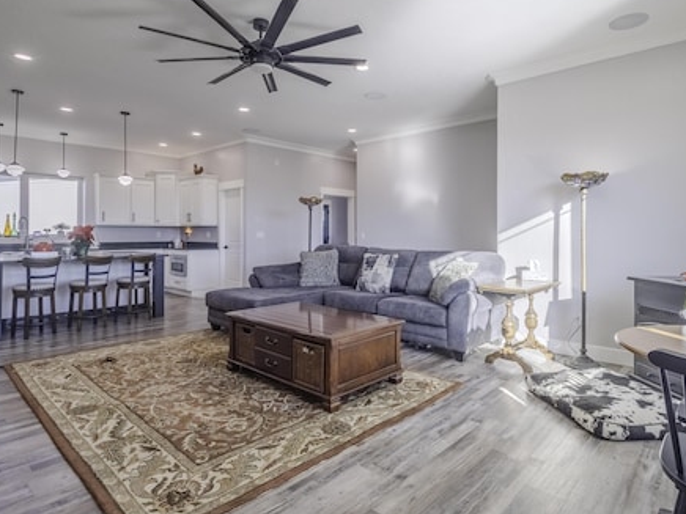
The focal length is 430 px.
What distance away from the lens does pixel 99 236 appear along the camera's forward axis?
829cm

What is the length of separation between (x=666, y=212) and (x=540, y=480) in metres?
2.80

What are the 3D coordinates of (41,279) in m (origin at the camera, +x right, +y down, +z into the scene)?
(-3.58, 0.24, 5.28)

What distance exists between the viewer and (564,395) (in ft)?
10.1

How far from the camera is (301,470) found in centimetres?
229

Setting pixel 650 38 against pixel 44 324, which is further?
pixel 44 324

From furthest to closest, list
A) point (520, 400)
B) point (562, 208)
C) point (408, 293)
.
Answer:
point (408, 293), point (562, 208), point (520, 400)

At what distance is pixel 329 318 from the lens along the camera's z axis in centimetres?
358

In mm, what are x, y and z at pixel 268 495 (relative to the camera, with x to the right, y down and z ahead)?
(-341, 1101, 2092)

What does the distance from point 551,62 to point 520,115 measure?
1.94ft

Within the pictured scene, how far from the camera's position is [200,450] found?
2.48 m

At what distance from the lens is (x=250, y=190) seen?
7652mm

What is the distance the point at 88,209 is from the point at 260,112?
13.7 ft

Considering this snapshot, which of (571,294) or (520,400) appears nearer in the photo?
(520,400)

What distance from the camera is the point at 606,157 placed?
155 inches

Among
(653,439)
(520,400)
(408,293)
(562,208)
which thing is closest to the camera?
(653,439)

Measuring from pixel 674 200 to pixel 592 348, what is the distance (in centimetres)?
154

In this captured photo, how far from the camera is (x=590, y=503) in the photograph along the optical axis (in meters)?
2.00

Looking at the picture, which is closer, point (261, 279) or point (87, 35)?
point (87, 35)

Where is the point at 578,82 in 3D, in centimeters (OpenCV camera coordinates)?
(235, -175, 407)

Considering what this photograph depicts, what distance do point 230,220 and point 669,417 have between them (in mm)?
7596

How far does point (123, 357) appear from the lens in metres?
4.14

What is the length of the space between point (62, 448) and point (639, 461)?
3170 millimetres
